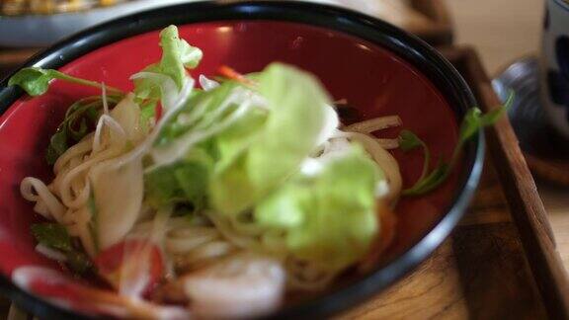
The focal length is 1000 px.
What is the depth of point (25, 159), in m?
0.429
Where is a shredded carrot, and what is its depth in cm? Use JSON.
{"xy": [234, 75], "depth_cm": 42.1}
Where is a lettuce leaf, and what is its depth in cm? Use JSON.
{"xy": [273, 140], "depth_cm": 35.4}
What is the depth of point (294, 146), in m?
0.354
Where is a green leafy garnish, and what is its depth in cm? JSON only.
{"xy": [463, 136], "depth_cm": 38.4}
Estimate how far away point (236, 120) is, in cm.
38.2
